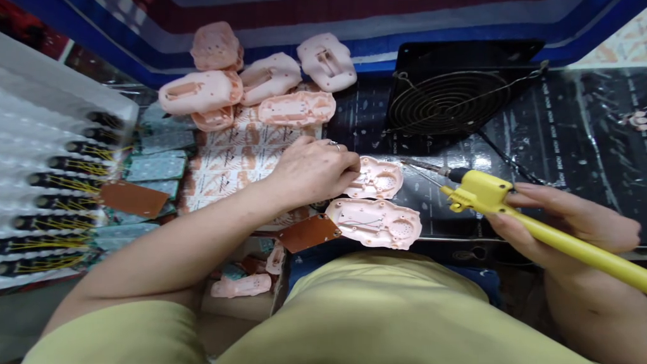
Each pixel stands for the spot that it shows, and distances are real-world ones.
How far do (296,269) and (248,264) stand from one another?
326mm

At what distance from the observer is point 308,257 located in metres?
0.412

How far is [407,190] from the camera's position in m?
0.257

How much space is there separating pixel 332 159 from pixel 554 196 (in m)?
0.171

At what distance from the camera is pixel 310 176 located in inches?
7.37

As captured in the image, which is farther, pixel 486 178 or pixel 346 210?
pixel 346 210

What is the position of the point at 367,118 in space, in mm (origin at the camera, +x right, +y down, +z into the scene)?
(67, -123, 305)

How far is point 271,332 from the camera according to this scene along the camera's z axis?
0.163 meters

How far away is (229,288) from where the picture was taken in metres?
0.631

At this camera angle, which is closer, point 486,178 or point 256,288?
point 486,178

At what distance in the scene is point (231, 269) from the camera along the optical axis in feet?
2.217

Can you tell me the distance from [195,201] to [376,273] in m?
0.297

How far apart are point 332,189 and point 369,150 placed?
121mm

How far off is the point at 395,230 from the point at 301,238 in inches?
4.76

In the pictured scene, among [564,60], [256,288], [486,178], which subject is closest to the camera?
[486,178]

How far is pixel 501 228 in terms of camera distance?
14.3 cm

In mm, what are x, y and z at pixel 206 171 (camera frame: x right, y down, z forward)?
(-177, -19, 332)

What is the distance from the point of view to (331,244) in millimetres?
397

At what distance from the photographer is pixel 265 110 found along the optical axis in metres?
0.333

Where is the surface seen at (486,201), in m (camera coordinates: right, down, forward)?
(0.141, 0.022, 0.158)

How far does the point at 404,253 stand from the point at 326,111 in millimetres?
335

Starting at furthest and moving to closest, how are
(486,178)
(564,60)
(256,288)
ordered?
(256,288)
(564,60)
(486,178)
